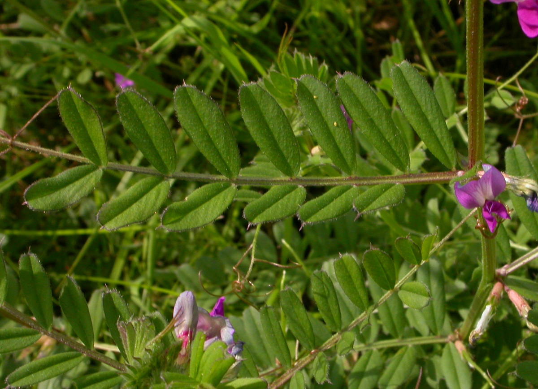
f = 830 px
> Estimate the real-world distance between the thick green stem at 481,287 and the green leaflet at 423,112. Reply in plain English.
My estimate is 0.038 m.
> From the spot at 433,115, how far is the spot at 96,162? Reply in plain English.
0.066 m
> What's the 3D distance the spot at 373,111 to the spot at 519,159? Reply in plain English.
About 0.040 m.
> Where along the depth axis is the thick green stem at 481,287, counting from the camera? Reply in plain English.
Estimated at 0.169 m.
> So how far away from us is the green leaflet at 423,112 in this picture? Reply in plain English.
Roughly 0.162 m.
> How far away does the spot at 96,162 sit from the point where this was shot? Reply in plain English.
Approximately 0.157 m.
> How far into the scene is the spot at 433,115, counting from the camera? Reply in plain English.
Its depth is about 0.161 m.
